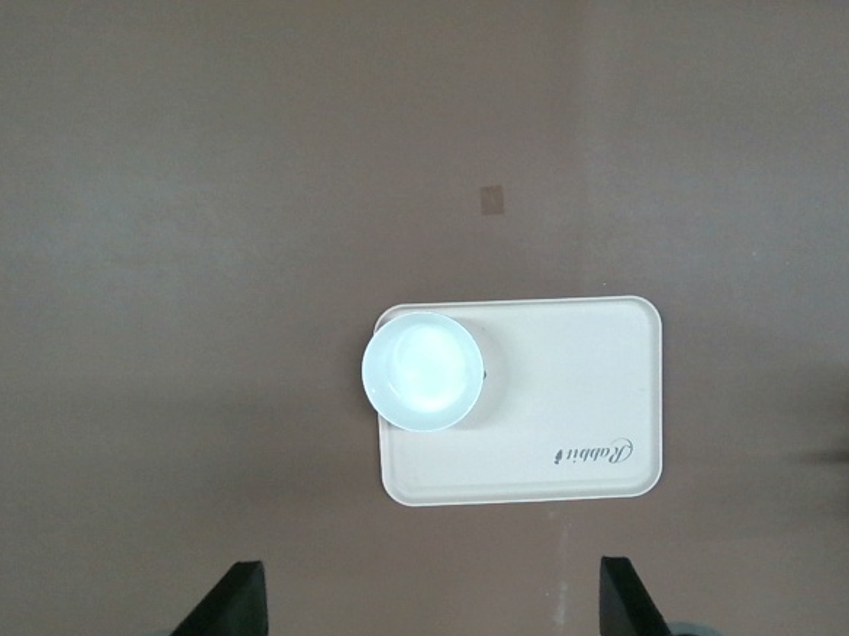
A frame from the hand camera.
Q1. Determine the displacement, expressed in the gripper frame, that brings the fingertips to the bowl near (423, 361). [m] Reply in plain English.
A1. Shift 0.040 m to the left, 0.020 m up and 0.428 m forward.

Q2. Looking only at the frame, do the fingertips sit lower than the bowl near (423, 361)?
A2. Yes.

